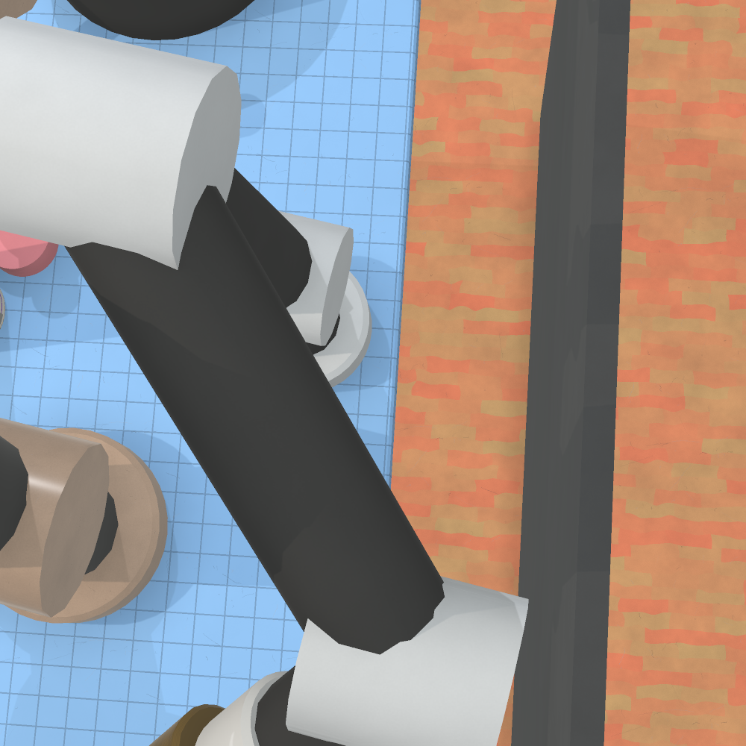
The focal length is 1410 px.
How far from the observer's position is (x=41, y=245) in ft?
3.340

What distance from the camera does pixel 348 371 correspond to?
0.989 m

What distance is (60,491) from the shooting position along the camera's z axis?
0.770 metres

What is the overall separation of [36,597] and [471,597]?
32.2 centimetres

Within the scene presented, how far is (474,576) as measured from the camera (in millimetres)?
1903

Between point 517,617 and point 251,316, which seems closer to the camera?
point 251,316

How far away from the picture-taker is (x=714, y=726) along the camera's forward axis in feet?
6.065

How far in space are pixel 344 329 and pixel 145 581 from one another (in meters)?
0.222

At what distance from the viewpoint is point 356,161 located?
3.405 ft

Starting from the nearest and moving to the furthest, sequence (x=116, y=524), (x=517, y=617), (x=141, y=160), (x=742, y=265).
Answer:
(x=141, y=160) < (x=517, y=617) < (x=116, y=524) < (x=742, y=265)

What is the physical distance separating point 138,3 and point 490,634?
2.042ft

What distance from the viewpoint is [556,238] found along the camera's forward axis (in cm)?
133.1

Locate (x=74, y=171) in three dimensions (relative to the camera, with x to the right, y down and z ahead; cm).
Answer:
(-9.7, -6.5, 46.0)

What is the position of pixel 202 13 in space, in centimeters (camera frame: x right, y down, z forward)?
(-12.5, -26.3, 103.3)

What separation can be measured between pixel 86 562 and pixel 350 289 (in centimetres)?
26.9

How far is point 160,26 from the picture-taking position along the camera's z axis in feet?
3.408

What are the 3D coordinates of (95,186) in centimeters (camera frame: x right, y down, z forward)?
(-9.0, -6.1, 46.0)

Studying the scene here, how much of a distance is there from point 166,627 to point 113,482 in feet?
0.358

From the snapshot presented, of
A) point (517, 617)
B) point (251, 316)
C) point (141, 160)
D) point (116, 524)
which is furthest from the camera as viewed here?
point (116, 524)

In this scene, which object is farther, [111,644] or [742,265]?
[742,265]

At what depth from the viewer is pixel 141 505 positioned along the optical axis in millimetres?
969

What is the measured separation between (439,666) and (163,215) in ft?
0.649
